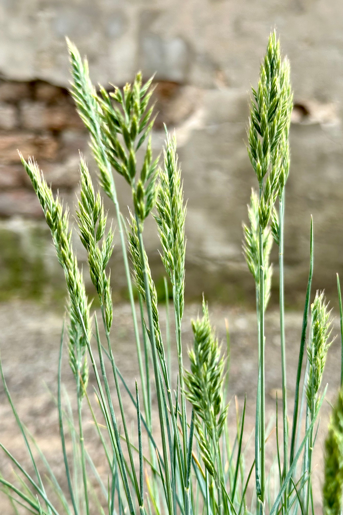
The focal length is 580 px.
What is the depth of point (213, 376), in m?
0.247
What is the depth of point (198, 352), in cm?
24.2
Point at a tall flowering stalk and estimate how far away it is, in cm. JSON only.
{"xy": [269, 186], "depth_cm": 28.4}
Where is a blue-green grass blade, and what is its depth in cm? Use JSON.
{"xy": [302, 346], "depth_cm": 30.2}
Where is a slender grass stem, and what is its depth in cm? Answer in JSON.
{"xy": [281, 337], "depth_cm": 33.2}
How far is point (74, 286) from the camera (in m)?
0.277
